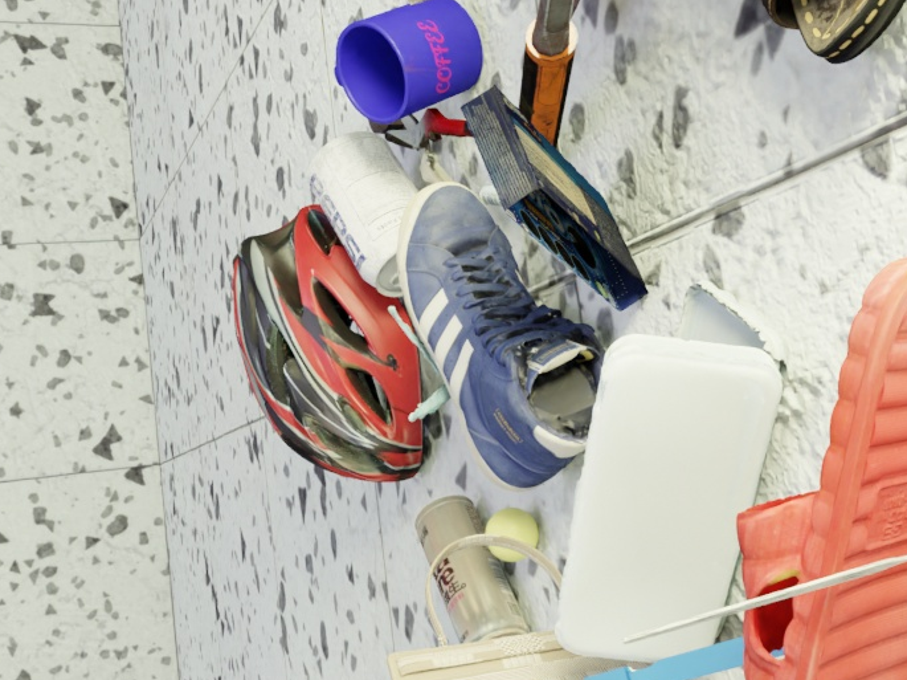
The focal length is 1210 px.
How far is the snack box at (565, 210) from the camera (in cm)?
71.3
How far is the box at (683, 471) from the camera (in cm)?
69.0
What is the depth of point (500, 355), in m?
0.777
